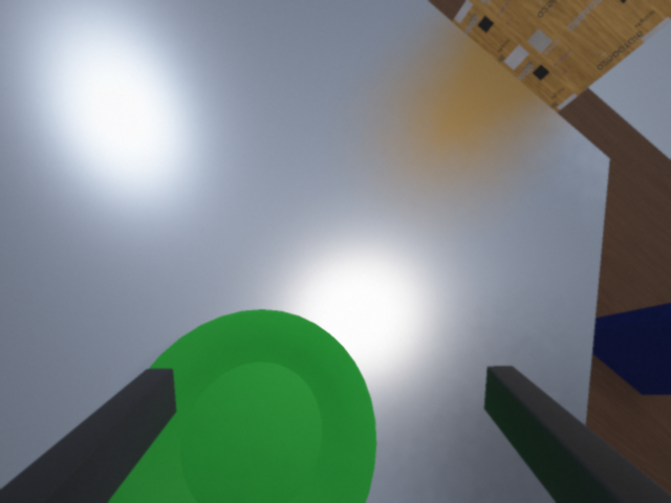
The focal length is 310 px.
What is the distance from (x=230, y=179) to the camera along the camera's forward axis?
330 mm

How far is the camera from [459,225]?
43.5cm

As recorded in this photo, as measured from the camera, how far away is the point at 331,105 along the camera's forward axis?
437mm

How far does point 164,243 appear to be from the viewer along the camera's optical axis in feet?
0.917

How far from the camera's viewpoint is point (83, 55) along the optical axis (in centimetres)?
32.5

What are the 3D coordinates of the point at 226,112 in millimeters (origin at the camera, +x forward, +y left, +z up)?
(364, 128, 164)

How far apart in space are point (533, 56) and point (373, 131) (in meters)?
0.924

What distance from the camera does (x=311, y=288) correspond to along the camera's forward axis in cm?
31.5

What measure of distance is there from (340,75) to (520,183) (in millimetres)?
353

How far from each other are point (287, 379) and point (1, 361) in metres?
0.198

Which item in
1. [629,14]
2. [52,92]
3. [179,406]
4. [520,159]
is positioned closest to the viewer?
[179,406]

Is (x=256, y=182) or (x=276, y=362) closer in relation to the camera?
(x=276, y=362)

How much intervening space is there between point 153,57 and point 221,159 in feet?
0.505

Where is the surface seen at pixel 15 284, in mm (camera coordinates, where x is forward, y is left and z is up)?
(229, 237, -24)

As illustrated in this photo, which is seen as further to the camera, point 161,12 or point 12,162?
point 161,12

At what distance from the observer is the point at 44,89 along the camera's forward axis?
0.970 ft

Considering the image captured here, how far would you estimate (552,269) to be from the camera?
1.547 feet
